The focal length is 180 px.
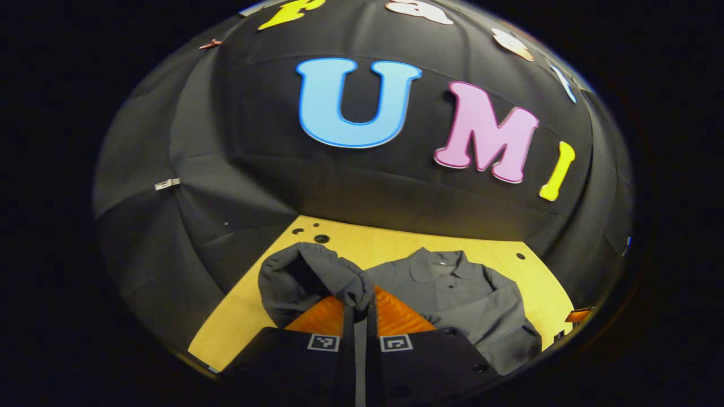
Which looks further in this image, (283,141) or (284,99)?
(283,141)

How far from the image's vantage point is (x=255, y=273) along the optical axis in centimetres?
37.4

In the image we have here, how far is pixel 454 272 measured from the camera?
470 mm

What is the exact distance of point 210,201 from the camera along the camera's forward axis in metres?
0.499

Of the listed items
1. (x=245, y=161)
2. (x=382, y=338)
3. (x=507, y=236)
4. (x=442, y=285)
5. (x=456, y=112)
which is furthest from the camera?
(x=507, y=236)

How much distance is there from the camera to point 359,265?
50.0 cm

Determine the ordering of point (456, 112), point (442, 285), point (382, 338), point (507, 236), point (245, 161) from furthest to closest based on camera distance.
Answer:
point (507, 236)
point (245, 161)
point (442, 285)
point (456, 112)
point (382, 338)

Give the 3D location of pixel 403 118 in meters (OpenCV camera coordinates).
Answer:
(0.108, -0.260, 0.410)

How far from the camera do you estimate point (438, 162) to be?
47.1 centimetres

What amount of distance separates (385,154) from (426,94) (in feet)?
0.754

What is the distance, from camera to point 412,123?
41.8cm

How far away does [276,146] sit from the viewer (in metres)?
0.489

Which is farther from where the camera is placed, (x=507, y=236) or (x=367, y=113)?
(x=507, y=236)

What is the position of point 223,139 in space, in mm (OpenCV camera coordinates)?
(-490, -275, 463)

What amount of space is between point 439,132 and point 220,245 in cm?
86.9

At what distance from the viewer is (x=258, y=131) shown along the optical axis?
456 millimetres

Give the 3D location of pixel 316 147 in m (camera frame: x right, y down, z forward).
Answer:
(-0.129, -0.194, 0.485)

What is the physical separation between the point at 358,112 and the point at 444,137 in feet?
0.801

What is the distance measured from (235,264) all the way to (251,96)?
710 mm

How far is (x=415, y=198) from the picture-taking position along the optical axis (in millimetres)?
568

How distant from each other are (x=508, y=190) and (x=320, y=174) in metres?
0.647

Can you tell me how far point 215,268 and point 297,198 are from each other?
19.00 inches

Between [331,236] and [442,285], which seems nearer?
[442,285]
